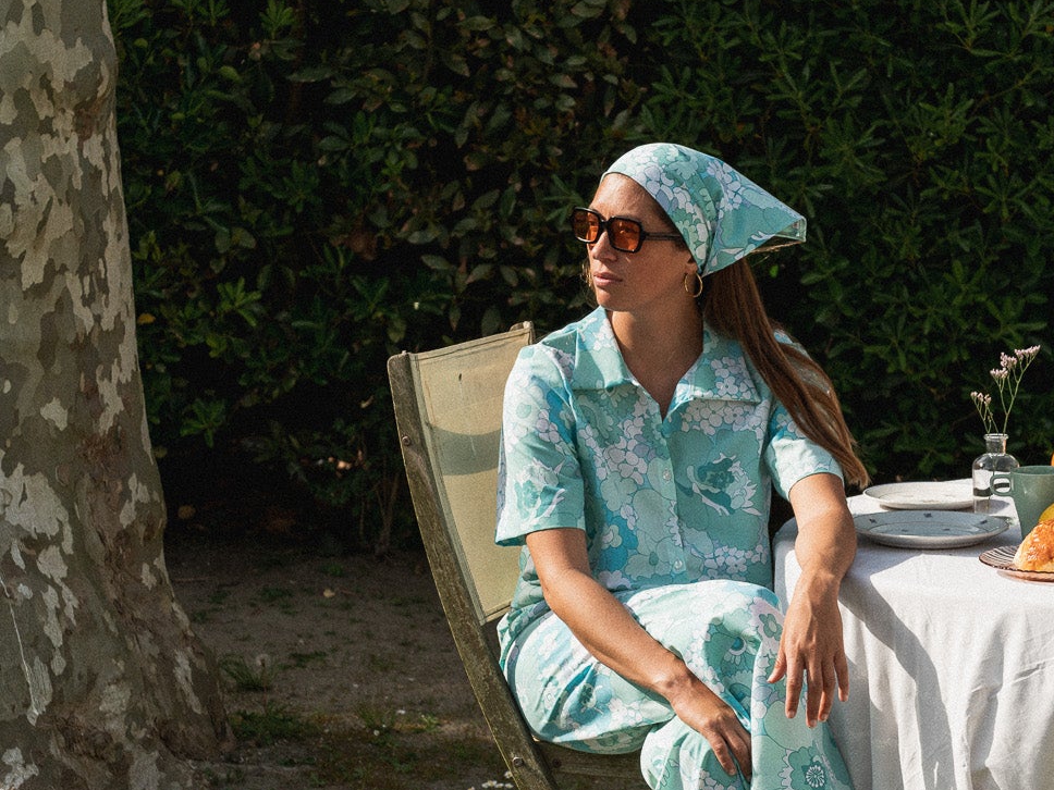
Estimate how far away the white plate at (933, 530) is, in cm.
365.0
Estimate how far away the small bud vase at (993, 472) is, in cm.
385.4
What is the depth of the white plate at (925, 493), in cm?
393.8
